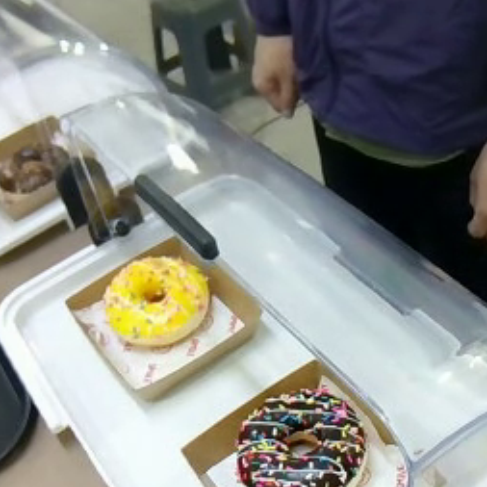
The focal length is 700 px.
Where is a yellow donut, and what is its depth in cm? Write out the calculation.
Position in the image: (156, 301)
Edge pixels: (104, 301), (208, 301)
Span in pixels = 208 - 104 = 104 px
Actual span ~ 9.5 cm
Distance from the camera = focal length * actual span / span in pixels = 700 * 9.5 / 104 = 63.9 cm
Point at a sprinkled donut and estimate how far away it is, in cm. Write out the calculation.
Position in the image: (301, 449)
Edge pixels: (237, 449), (364, 449)
Span in pixels = 364 - 237 = 127 px
Actual span ~ 9.0 cm
Distance from the camera = focal length * actual span / span in pixels = 700 * 9.0 / 127 = 49.6 cm
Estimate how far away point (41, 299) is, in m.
0.654
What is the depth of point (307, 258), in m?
0.592
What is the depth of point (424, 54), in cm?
62.7
